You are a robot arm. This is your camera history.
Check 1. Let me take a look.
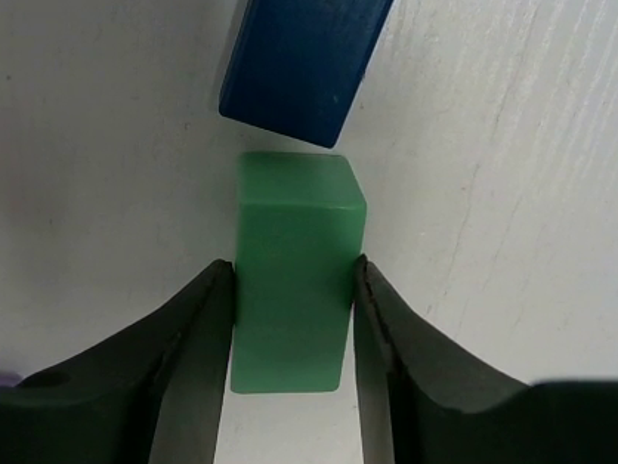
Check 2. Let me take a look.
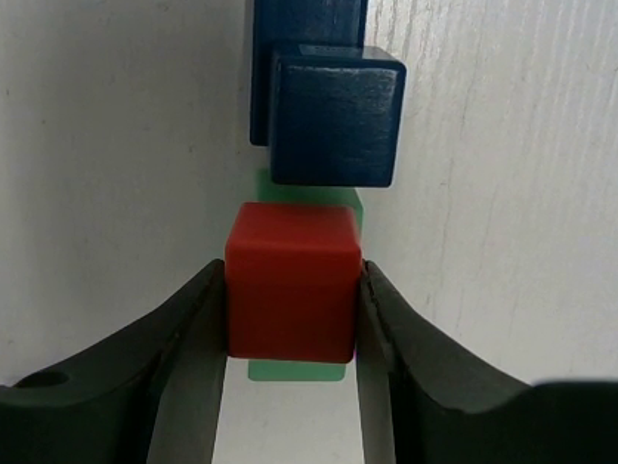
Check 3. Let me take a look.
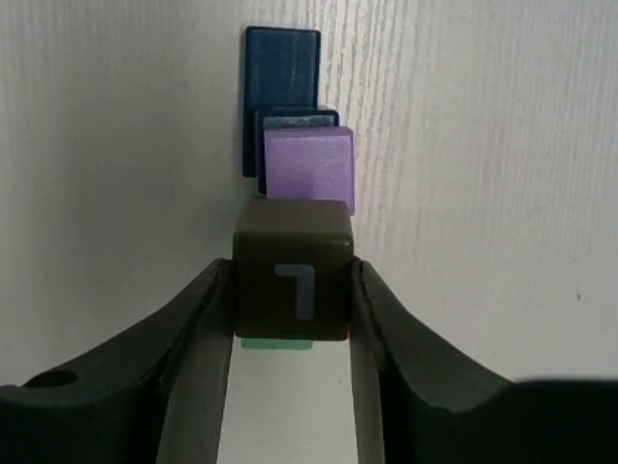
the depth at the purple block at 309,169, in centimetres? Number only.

19.3

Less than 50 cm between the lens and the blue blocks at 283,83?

Yes.

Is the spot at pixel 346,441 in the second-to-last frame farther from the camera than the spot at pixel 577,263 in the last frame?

No.

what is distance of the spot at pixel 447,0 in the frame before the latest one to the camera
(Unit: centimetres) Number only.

16.3

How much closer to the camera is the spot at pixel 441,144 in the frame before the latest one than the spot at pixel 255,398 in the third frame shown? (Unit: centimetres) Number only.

10.0

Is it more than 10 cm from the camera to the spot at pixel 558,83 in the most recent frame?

Yes.

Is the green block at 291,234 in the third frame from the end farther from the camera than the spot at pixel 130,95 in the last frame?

No.

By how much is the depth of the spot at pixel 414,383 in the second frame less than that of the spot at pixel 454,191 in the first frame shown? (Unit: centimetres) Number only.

9.4

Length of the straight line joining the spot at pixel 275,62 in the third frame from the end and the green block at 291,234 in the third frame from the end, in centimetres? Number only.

3.9

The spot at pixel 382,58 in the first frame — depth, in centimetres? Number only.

14.6

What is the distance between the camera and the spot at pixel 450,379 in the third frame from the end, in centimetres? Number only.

7.6

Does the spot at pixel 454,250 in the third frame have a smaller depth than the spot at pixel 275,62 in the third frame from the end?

No.

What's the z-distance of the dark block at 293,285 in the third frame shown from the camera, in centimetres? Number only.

14.3

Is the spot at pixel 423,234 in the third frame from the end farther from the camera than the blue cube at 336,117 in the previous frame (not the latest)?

Yes.

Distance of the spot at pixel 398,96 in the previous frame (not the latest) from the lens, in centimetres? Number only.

12.9

